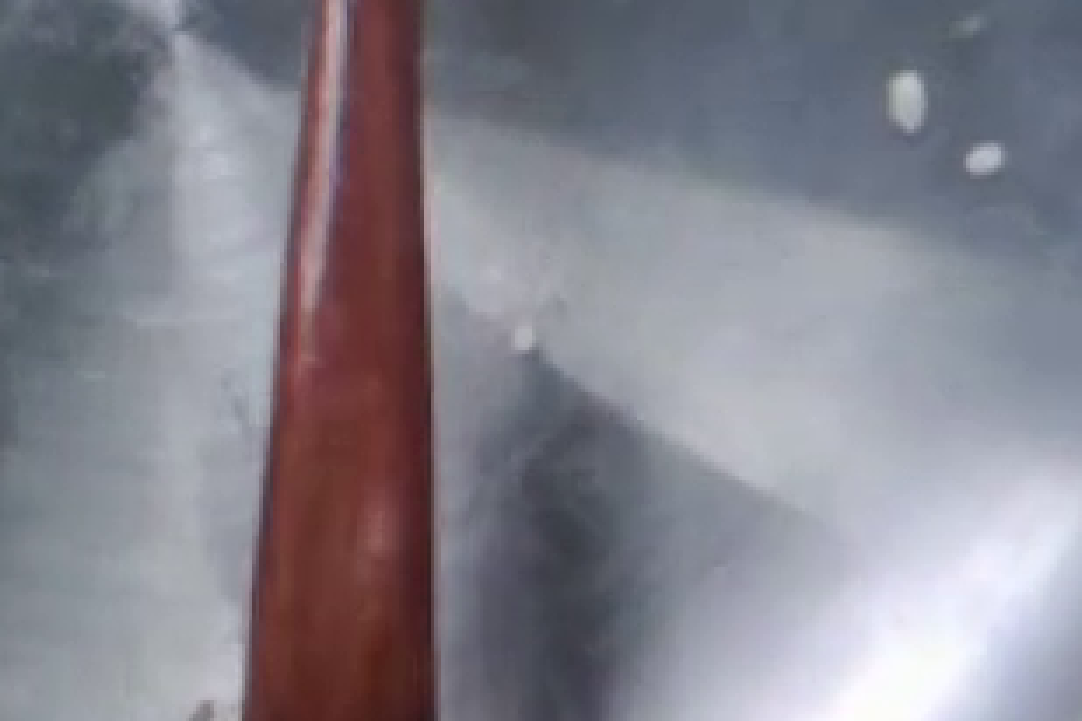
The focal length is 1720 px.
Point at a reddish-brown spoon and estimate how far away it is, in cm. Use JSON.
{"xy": [337, 719], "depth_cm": 10.9}
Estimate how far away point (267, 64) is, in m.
0.153
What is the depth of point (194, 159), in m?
0.155
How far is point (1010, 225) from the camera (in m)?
0.149
